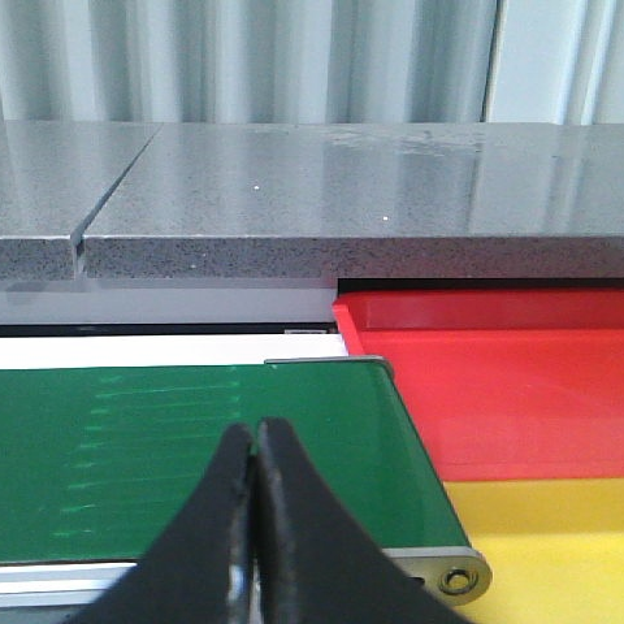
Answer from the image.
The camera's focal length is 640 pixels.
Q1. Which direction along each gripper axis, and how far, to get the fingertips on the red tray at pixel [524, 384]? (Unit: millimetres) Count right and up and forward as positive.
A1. [+201, -164, +341]

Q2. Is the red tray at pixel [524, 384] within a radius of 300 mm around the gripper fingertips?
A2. no

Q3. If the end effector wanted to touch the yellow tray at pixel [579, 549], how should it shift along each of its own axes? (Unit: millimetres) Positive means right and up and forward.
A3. [+168, -175, +178]

